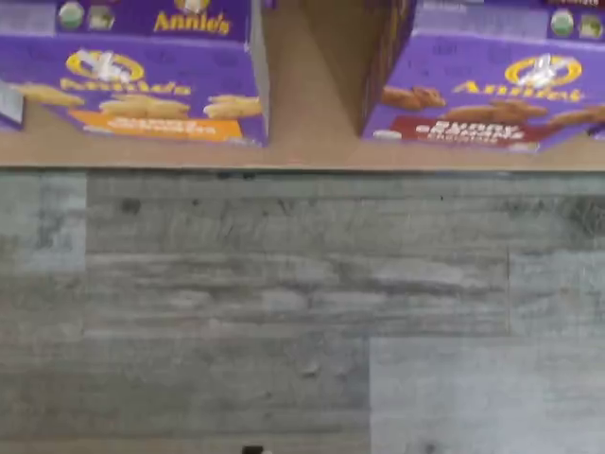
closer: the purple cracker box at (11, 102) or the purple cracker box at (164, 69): The purple cracker box at (164, 69)
